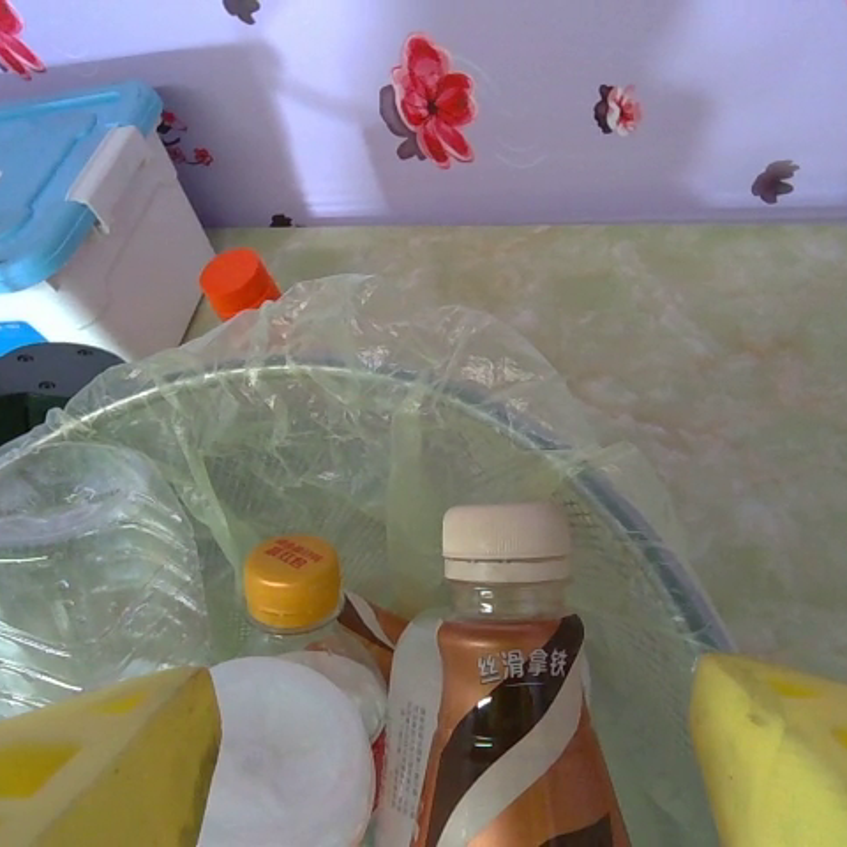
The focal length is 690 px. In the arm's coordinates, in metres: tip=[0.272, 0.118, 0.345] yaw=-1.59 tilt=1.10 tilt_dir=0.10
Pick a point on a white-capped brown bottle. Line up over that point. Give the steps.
White-capped brown bottle: at (496, 759)
Spot straight below the gripper: (532, 789)
Gap right in the image ≈ -0.007 m
Gap up in the image ≈ 0.006 m
Image right, in the arm's axes = (cos(yaw), sin(yaw)) = (cos(-1.59), sin(-1.59)) = (-0.019, -1.000)
Image up, in the arm's axes = (-sin(yaw), cos(yaw)) = (1.000, -0.019)
Move = gap right · image right + gap up · image up = -0.007 · (-0.019, -1.000) + 0.006 · (1.000, -0.019) = (0.006, 0.007) m
Goal = tip + move = (0.272, 0.118) + (0.006, 0.007) = (0.278, 0.125) m
Distance to move = √(0.006² + 0.007²) = 0.009 m
Already lined up (within 0.02 m)? 0.009 < 0.02, so yes
